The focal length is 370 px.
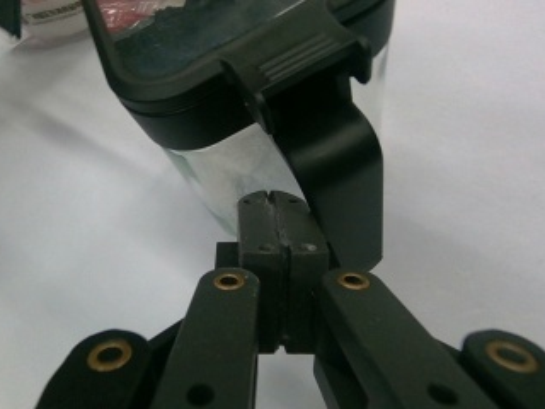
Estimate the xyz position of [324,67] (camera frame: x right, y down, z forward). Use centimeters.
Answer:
(0.9, -2.4, 6.6)

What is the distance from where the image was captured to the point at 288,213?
0.09 m

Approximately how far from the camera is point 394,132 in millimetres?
164

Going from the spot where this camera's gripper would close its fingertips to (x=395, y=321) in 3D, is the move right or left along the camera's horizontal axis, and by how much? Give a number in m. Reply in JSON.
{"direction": "right", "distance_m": 0.021}

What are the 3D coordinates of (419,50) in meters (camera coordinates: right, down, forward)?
(0.070, -0.073, 0.182)

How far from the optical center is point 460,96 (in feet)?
0.54

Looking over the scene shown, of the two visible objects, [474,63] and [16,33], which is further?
[474,63]

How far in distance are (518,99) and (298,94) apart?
0.422ft

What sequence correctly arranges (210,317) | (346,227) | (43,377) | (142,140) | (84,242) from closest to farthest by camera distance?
(210,317) → (346,227) → (43,377) → (84,242) → (142,140)

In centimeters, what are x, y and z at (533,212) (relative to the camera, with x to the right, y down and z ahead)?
(9.1, 0.3, 13.7)

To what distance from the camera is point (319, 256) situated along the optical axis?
2.98 inches

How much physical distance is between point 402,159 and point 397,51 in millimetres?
62

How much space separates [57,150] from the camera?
205 millimetres

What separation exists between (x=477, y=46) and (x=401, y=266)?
112 mm

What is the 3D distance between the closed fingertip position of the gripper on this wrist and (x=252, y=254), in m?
0.04

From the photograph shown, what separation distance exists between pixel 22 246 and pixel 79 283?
45 millimetres

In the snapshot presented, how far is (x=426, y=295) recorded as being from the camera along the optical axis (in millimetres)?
130

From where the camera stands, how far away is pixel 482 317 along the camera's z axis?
12.4 cm

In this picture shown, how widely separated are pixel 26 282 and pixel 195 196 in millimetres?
92

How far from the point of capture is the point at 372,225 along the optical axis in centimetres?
8.9

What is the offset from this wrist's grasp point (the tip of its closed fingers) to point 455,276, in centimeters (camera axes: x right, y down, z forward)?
(6.3, 1.8, 1.9)

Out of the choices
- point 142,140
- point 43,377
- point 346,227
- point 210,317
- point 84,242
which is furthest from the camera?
point 142,140

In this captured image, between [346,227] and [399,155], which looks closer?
[346,227]

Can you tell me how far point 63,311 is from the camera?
0.16m

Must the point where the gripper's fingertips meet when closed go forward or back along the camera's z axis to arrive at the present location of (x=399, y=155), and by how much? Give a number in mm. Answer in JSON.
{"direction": "forward", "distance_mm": 46}

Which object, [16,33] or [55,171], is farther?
[55,171]

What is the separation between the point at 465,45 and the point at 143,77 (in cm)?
15.3
